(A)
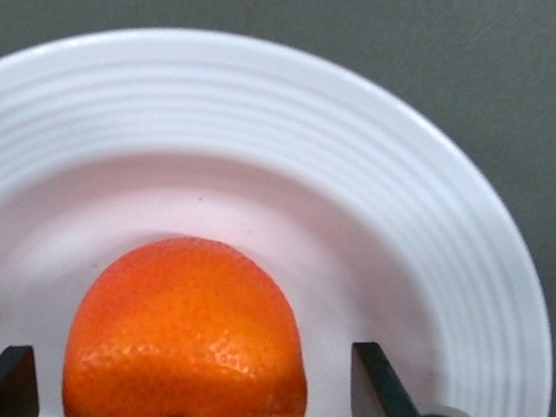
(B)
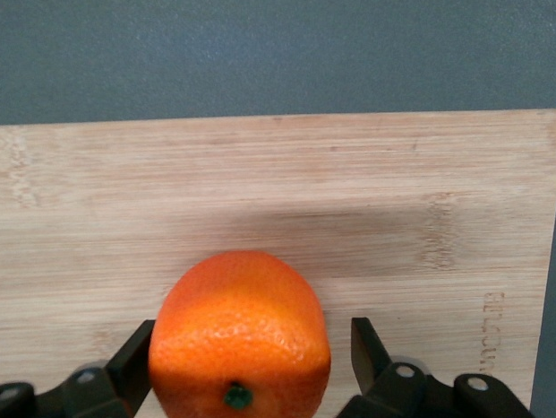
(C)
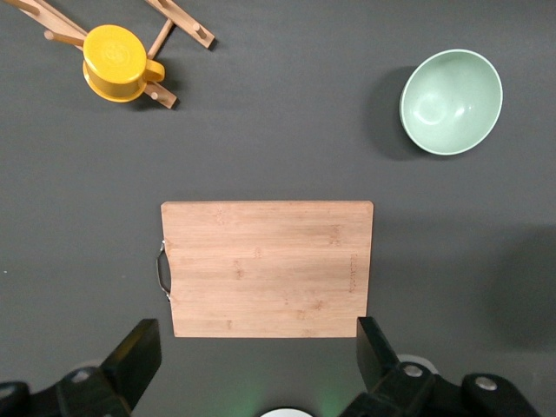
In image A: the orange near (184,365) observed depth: 5.0 inches.
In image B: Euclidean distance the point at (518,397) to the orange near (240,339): 6.5 inches.
